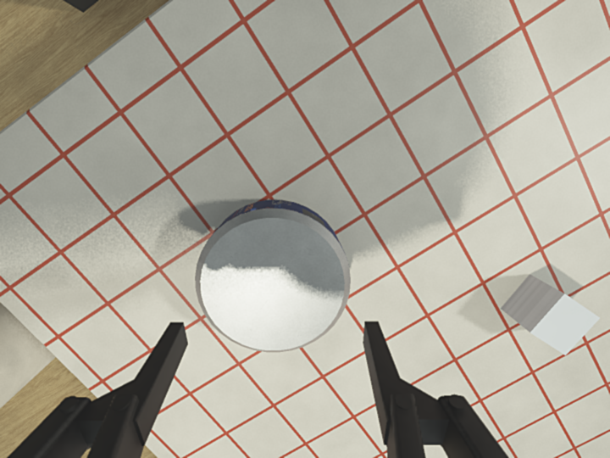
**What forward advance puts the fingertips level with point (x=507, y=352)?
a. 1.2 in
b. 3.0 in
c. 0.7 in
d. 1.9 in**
b. 3.0 in

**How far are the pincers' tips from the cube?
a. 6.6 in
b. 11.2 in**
a. 6.6 in

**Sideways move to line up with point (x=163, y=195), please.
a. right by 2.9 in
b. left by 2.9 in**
b. left by 2.9 in

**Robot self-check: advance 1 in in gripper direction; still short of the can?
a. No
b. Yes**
b. Yes

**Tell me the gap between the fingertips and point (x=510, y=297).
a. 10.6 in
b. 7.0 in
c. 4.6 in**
b. 7.0 in

